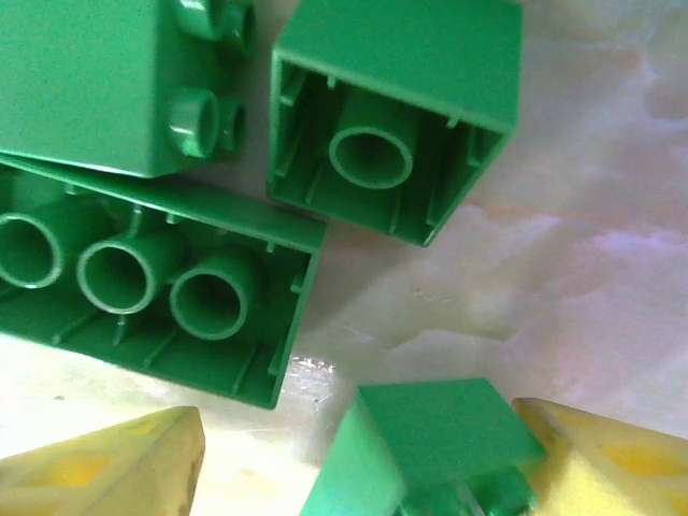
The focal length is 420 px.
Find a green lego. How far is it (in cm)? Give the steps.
Position in the image: (392, 59)
Opposite edges: (271, 115), (516, 125)
Size in the image = sqrt((516 - 271)^2 + (125 - 115)^2) = 245 px
Physical size: about 3.3 cm
Depth = focal length * physical size / size in the image = 420 * 3.3 / 245 = 5.7 cm
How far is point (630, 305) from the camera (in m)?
0.091
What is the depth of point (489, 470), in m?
0.068
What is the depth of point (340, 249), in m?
0.089
